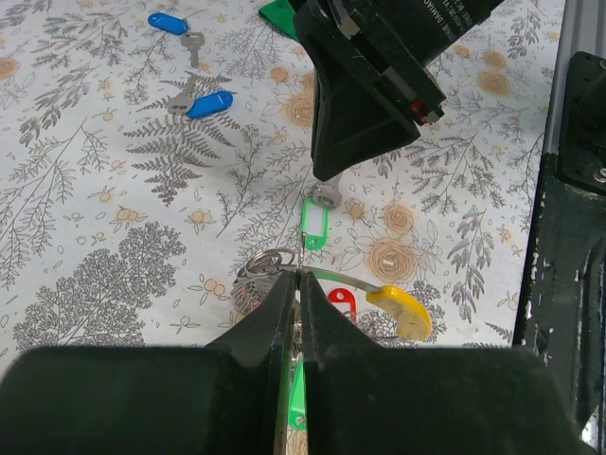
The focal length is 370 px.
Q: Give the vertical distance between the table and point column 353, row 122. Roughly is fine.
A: Roughly 10 centimetres.
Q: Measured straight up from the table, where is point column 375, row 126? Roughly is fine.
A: Roughly 10 centimetres.
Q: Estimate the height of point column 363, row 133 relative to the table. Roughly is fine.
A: Roughly 9 centimetres.
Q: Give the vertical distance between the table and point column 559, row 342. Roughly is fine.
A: Roughly 0 centimetres.
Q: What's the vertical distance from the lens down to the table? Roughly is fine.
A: Roughly 27 centimetres.
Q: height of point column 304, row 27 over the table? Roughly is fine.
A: Roughly 16 centimetres.
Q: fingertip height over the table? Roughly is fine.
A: Roughly 13 centimetres.
